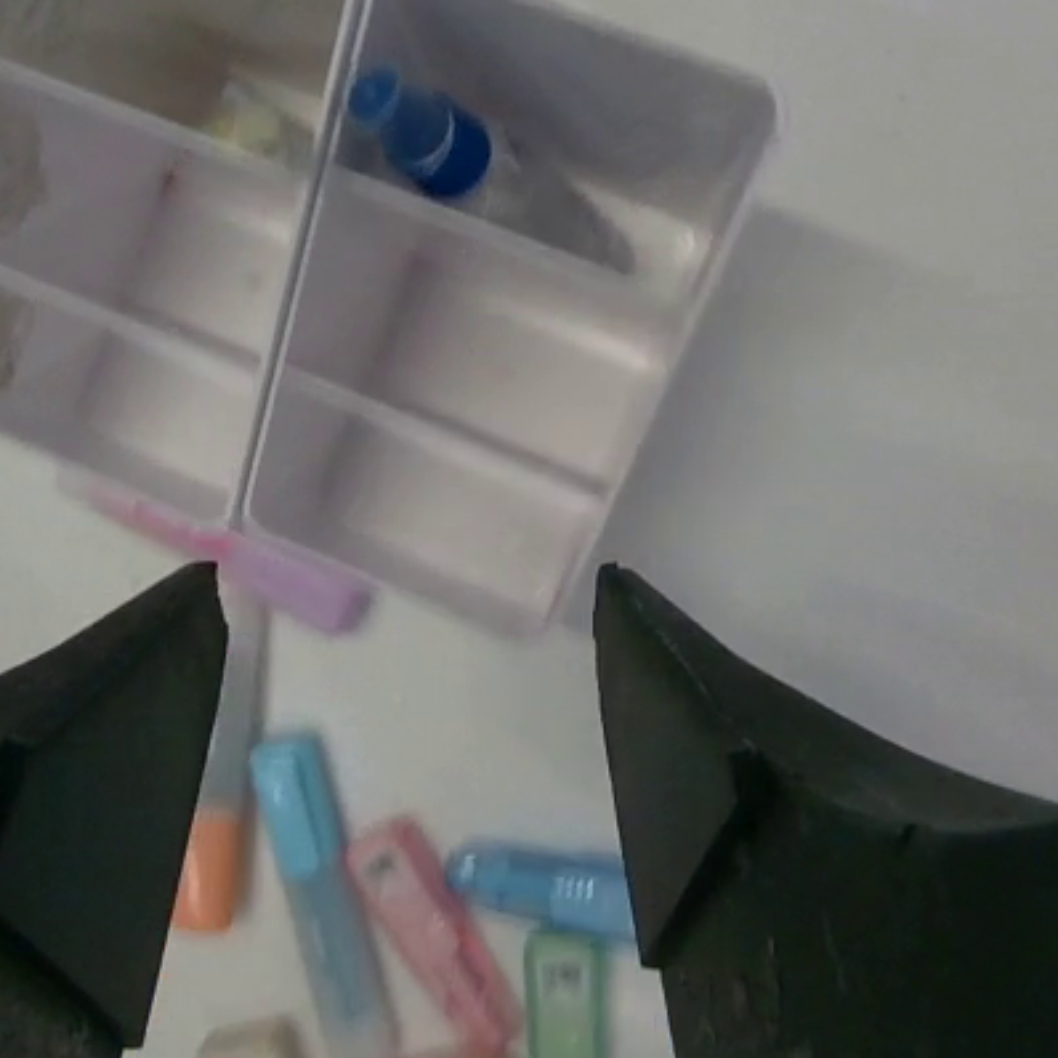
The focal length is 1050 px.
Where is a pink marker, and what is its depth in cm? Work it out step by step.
Position in the image: (408, 899)
Endpoints: (406, 956), (471, 920)
Size in the image = √((471 − 406)² + (956 − 920)²) = 74 px
Actual size ≈ 2.5 cm
Distance = focal length × actual size ÷ size in the image = 1050 × 2.5 ÷ 74 = 35.5 cm
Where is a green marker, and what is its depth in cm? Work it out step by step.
Position in the image: (562, 960)
Endpoints: (529, 1017), (600, 1014)
Size in the image = √((600 − 529)² + (1017 − 1014)²) = 71 px
Actual size ≈ 2.4 cm
Distance = focal length × actual size ÷ size in the image = 1050 × 2.4 ÷ 71 = 35.5 cm
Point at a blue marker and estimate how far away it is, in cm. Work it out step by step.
Position in the image: (562, 889)
Endpoints: (537, 920), (549, 851)
Size in the image = √((549 − 537)² + (920 − 851)²) = 70 px
Actual size ≈ 2.3 cm
Distance = focal length × actual size ÷ size in the image = 1050 × 2.3 ÷ 70 = 34.5 cm
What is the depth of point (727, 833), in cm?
7.6
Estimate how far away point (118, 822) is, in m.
0.10
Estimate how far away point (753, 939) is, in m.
0.07
